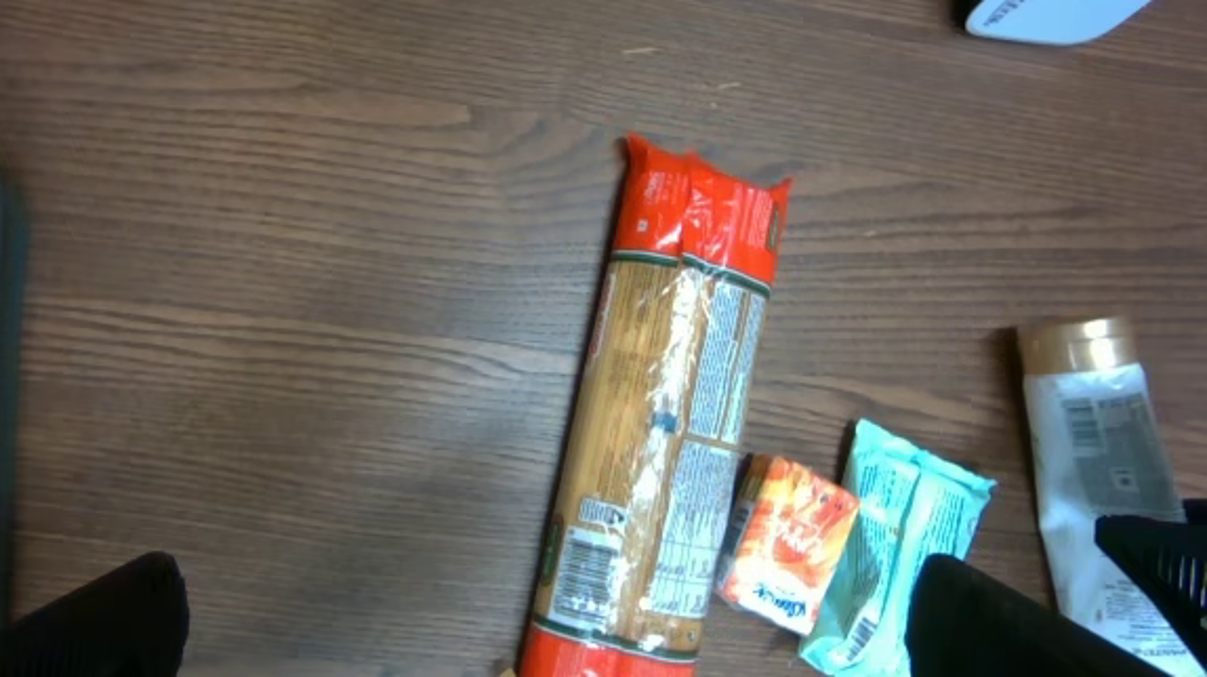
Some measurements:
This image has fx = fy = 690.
**Whats the length of the barcode at (583,593)
Round it.**
4 cm

